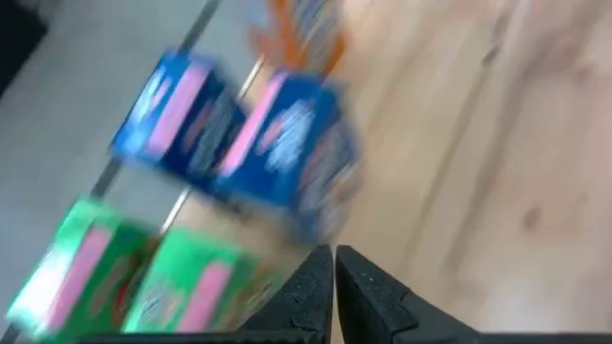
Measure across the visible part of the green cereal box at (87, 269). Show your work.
Physical size ≈ 7.1 cm
Opposite edges: (53, 343), (115, 211)
Apparent size = √((115 - 53)² + (343 - 211)²) = 146 px
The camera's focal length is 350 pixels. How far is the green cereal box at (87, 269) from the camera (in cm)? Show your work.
Distance from the camera = focal length × physical size / apparent size = 350 × 7.1 / 146 = 17.0 cm
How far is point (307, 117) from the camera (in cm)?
17.1
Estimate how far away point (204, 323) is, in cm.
15.3
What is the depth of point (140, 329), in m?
0.159
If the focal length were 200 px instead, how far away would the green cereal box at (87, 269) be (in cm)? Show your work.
Distance from the camera = focal length × physical size / apparent size = 200 × 7.1 / 146 = 9.7 cm
